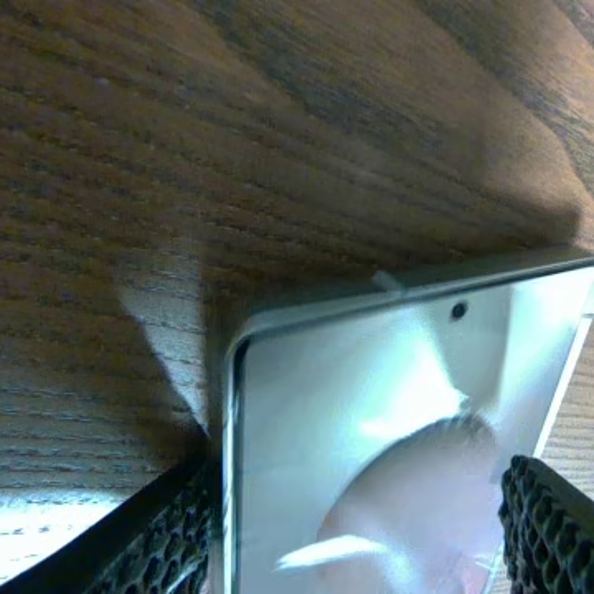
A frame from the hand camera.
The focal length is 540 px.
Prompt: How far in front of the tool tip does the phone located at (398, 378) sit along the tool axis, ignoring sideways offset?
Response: About 0.011 m

